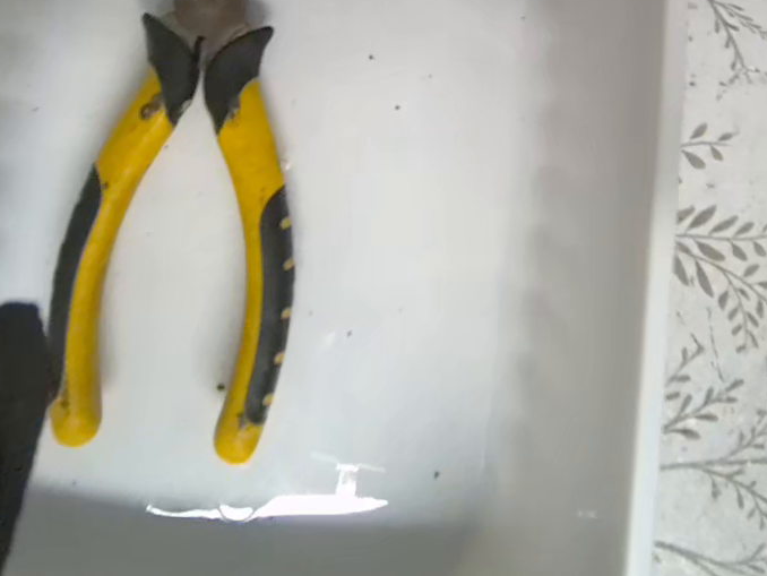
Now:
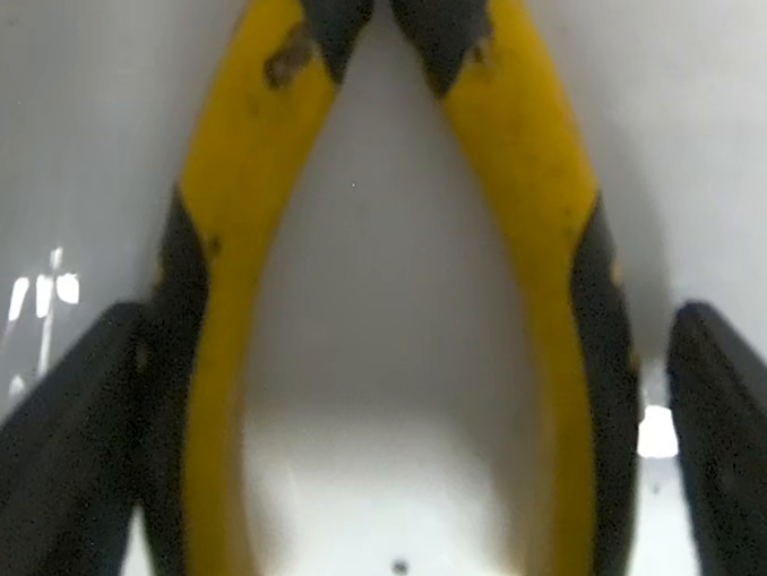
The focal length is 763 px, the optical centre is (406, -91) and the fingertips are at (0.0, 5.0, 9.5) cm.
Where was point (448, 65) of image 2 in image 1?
[221, 119]
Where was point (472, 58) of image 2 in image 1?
[230, 117]
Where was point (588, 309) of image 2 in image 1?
[268, 237]
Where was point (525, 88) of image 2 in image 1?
[252, 133]
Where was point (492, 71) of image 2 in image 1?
[238, 124]
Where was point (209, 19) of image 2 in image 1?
[123, 94]
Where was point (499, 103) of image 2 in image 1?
[239, 139]
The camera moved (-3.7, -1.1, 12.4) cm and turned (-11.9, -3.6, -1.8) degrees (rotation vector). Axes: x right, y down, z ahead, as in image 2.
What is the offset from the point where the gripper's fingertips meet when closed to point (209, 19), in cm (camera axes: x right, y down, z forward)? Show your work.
Match in image 1: (123, 94)
Lens distortion: small, but non-square pixels can throw off triangulation
Depth by eye ≈ 9.5 cm
Right of the camera = (x - centre x) · depth / focal length = (209 - 406) · 9.5 / 763 = -2.5 cm
Down from the camera = (y - centre y) · depth / focal length = (19 - (-91)) · 9.5 / 763 = 1.4 cm
From the fingertips = (right, down, depth) - fingertips = (-2.5, 1.4, 9.5) - (0.0, 5.0, 9.5) = (-2.5, -3.6, 0.0) cm
Between the fingers? no
